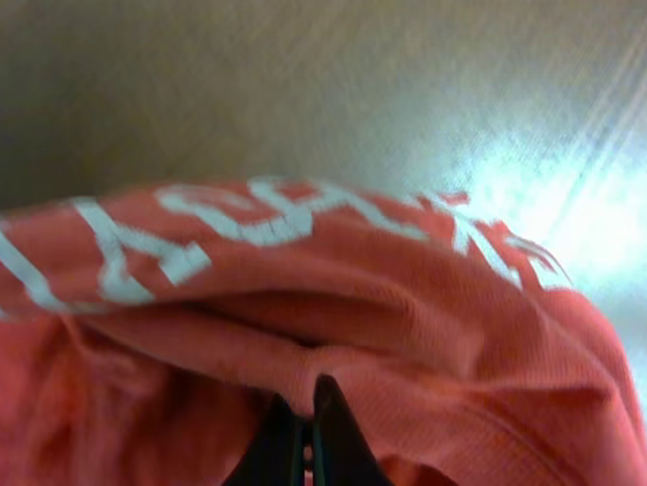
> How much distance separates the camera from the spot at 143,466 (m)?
approximately 0.150 m
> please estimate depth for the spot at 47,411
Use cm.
approximately 14.3 cm
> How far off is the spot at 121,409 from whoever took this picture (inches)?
approximately 5.6 in
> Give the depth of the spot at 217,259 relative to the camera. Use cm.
approximately 8.6 cm
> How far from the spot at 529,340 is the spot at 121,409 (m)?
approximately 0.126 m
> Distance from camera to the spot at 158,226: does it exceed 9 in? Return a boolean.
false
